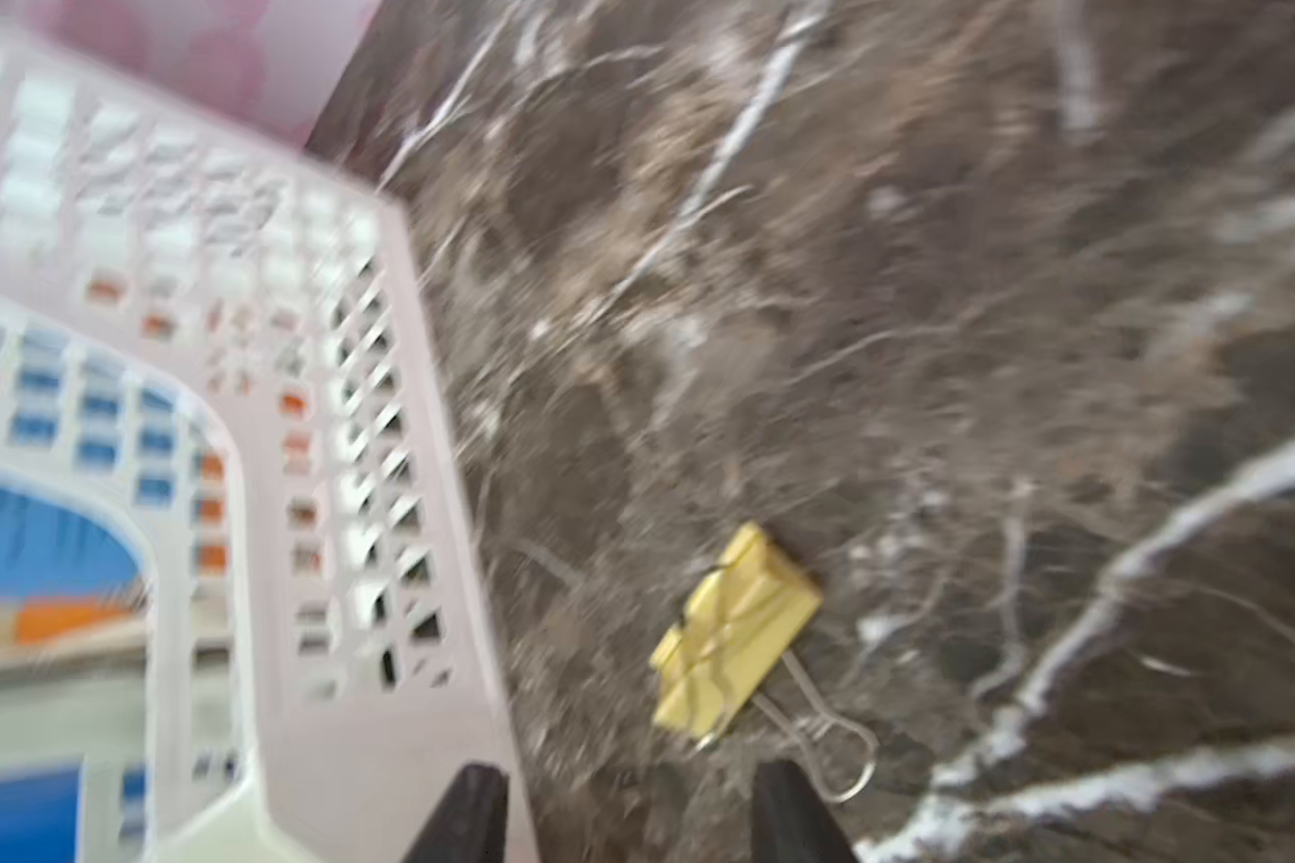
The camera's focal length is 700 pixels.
width of the yellow clip?
2.8 cm
What length does the yellow clip have?
5.5 cm
What's the camera's distance to the yellow clip?
17.6 cm
